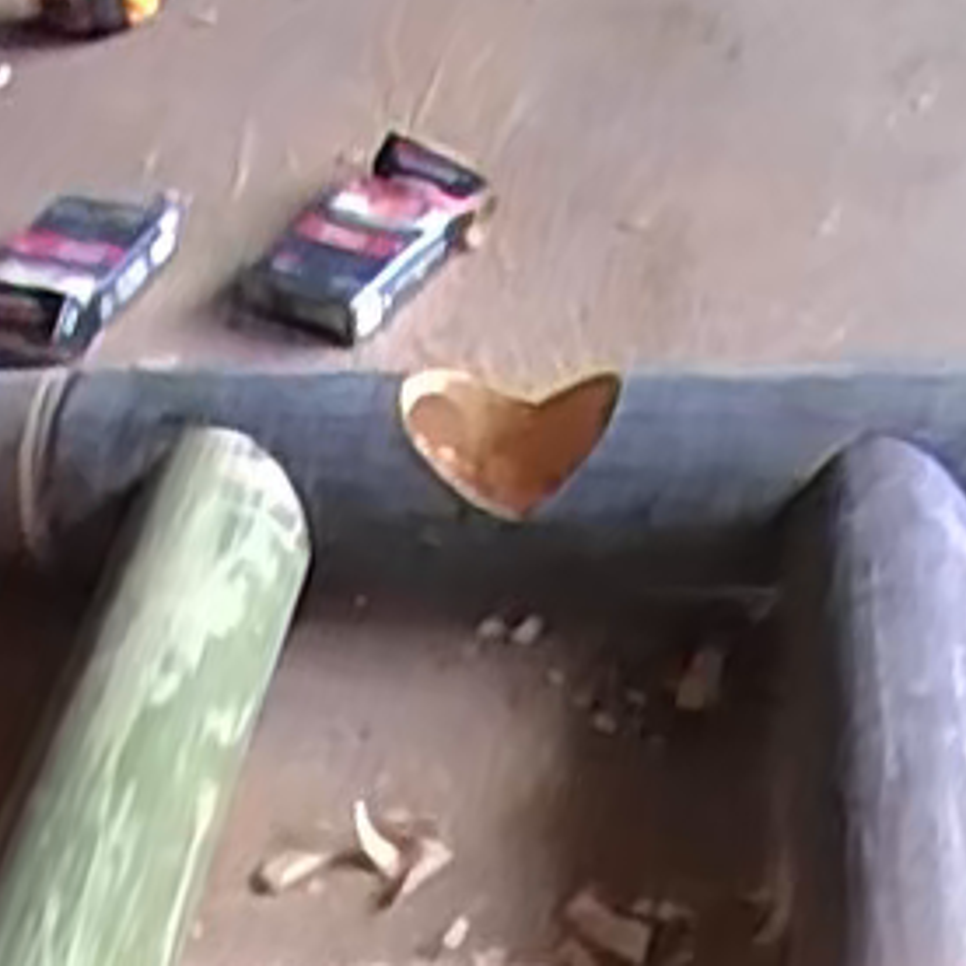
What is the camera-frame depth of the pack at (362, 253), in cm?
94.8
